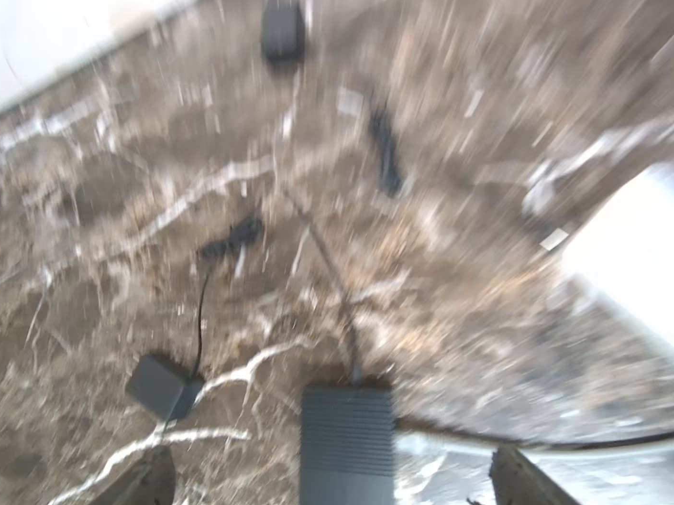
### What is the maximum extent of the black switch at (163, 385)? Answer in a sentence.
A ruler laid along the black switch at (163, 385) would read about 54 mm.

